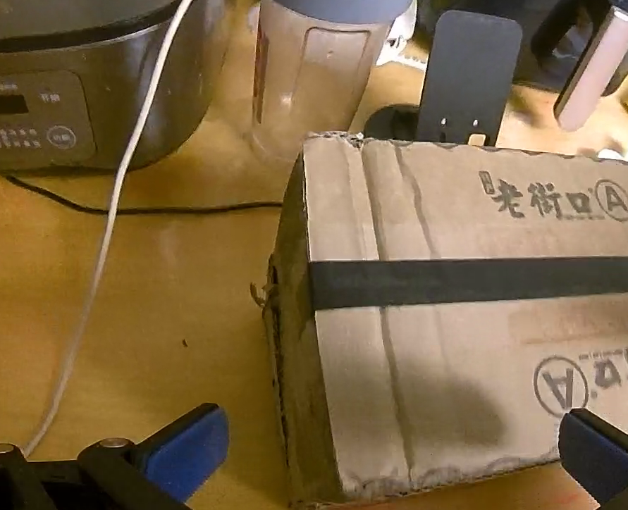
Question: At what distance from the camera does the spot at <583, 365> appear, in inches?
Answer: 6.6

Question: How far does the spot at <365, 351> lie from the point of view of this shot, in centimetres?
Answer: 16.0

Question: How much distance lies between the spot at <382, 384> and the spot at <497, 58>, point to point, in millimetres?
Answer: 264

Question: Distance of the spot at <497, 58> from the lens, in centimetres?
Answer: 32.4

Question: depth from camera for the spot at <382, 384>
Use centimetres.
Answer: 15.5

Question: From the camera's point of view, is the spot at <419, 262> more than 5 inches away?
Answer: yes

